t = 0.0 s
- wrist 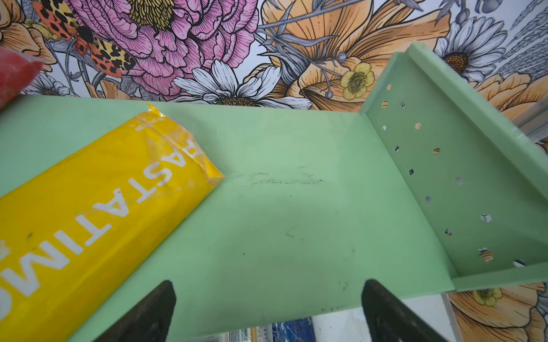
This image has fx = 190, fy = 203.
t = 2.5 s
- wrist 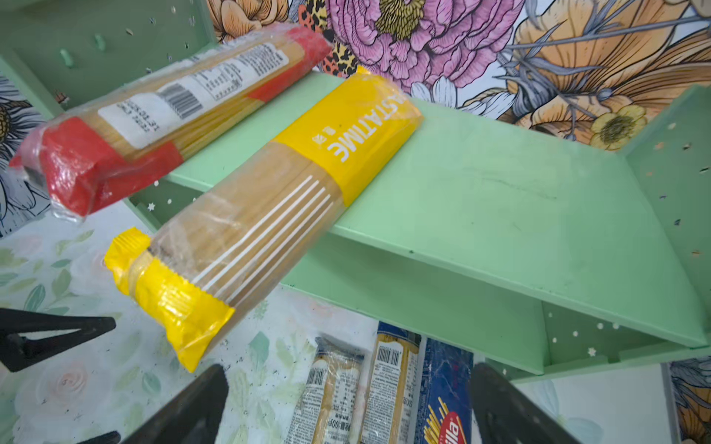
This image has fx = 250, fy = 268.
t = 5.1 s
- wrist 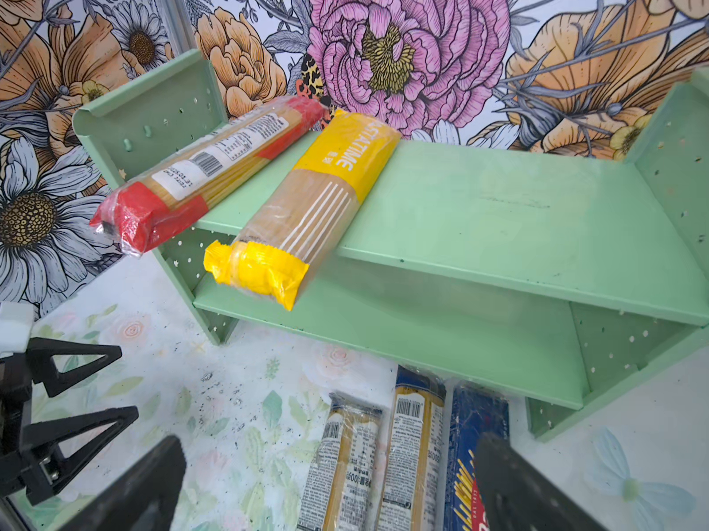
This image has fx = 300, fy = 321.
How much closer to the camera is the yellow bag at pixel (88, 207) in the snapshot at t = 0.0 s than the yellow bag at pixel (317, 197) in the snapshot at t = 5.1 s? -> 131 millimeters
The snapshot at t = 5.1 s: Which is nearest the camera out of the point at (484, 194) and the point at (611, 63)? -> the point at (484, 194)
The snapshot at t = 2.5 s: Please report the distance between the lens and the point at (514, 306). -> about 332 millimeters
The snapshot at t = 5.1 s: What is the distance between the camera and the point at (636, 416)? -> about 447 millimeters
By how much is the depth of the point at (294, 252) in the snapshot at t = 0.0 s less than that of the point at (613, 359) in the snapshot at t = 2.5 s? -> 84 millimeters
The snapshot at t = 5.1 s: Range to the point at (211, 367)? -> about 470 millimeters
